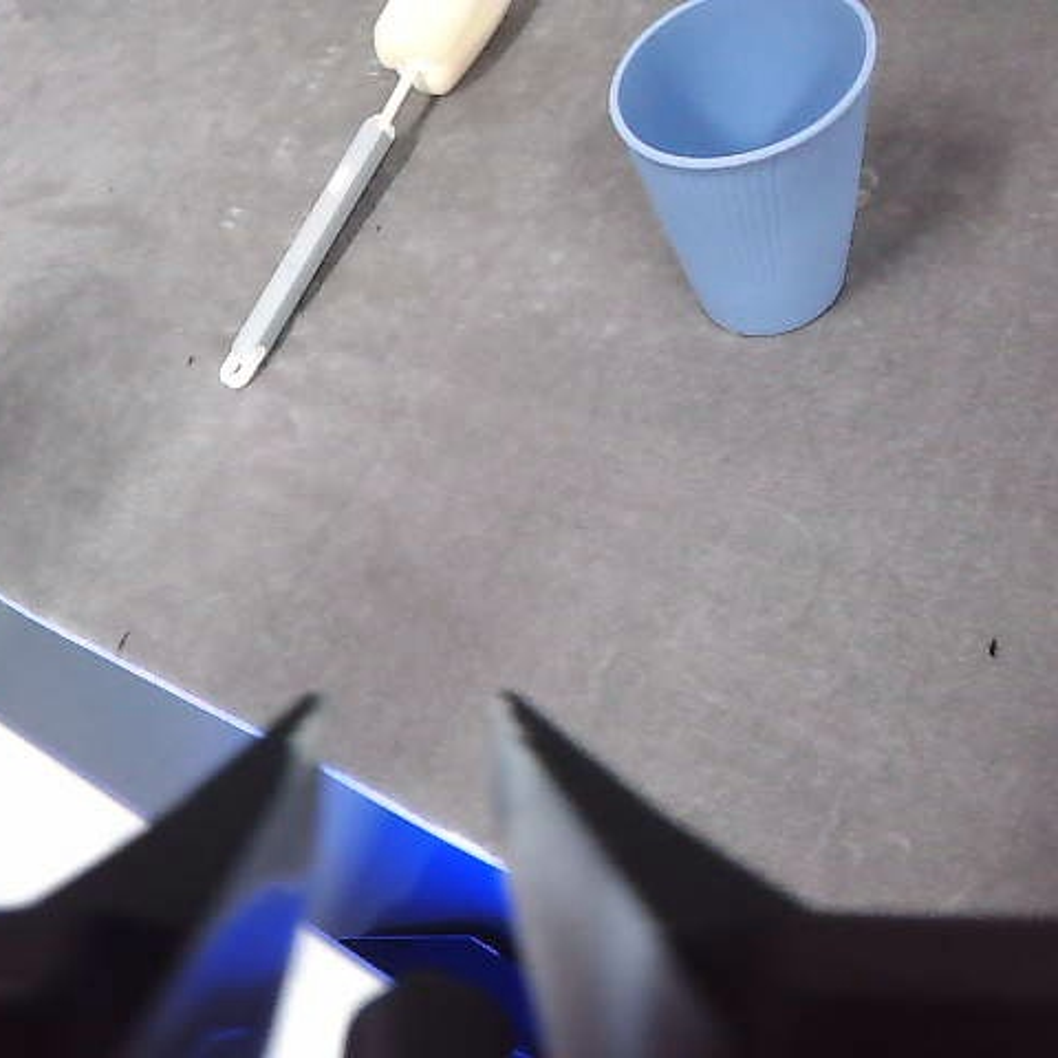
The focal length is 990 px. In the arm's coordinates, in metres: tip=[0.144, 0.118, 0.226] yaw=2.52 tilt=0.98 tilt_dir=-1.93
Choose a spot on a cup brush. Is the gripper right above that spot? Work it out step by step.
Cup brush: pixel (331, 210)
Spot straight below the gripper: (661, 970)
Error right in the picture ~ -0.123 m
Error up in the picture ~ 0.369 m
Picture right, in the arm's axes = (cos(yaw), sin(yaw)) = (cos(2.52), sin(2.52)) = (-0.813, 0.582)
Picture up, in the arm's axes = (-sin(yaw), cos(yaw)) = (-0.582, -0.813)
Move = error right * picture right + error up * picture up = -0.123 * (-0.813, 0.582) + 0.369 * (-0.582, -0.813) = (-0.115, -0.372) m
New position = tip + move = (0.144, 0.118) + (-0.115, -0.372) = (0.029, -0.254) m
Length of the move = sqrt((-0.115)**2 + (-0.372)**2) = 0.389 m
Lined up (within 0.02 m)? 0.389 >= 0.02, so no
